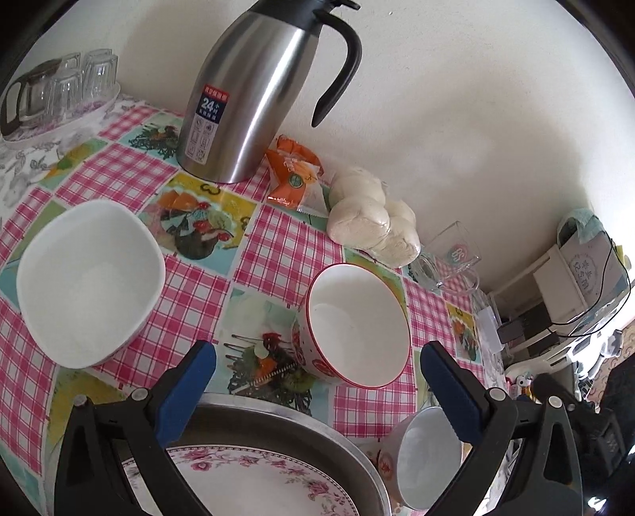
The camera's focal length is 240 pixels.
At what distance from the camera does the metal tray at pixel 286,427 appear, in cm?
Close to 12.2 centimeters.
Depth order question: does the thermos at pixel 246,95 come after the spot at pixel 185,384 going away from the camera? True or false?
true
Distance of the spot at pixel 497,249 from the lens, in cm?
52.7 centimeters.
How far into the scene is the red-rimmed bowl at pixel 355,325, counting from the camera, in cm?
I'd estimate 25.5 centimeters.
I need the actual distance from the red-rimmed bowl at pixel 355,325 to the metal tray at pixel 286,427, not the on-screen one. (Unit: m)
Around 0.150 meters.
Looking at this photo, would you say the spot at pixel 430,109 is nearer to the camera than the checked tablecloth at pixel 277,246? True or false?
false
